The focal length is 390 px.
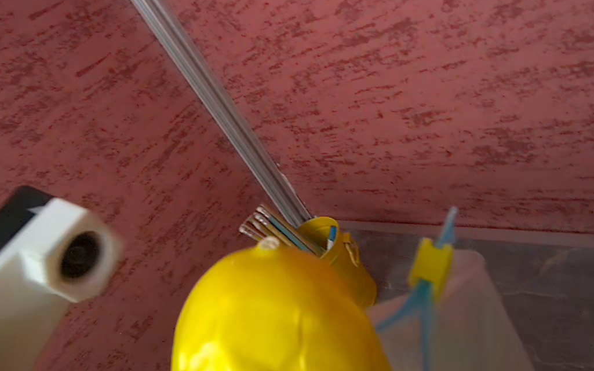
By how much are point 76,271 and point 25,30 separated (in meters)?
0.514

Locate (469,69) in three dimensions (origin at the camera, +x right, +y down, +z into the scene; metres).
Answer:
(0.177, -0.111, 0.410)

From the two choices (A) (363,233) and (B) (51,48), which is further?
(A) (363,233)

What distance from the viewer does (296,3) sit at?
0.478 metres

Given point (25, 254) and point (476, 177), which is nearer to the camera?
point (25, 254)

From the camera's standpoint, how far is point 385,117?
0.521 metres

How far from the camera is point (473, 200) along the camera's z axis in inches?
20.89

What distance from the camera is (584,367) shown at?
352 millimetres

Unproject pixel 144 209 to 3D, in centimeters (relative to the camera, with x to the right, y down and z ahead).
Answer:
(-24.9, 3.7, 62.6)

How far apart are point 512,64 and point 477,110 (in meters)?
0.063

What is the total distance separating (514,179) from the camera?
46.9cm

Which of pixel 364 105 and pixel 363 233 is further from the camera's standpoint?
pixel 363 233

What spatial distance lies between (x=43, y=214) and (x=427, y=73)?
399 mm

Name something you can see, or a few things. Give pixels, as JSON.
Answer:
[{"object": "pencil cup", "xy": [320, 235]}]

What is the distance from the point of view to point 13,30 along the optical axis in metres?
0.516

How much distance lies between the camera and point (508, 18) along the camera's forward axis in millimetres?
357

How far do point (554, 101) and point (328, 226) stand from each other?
0.284 metres

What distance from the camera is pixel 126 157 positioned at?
1.999 ft
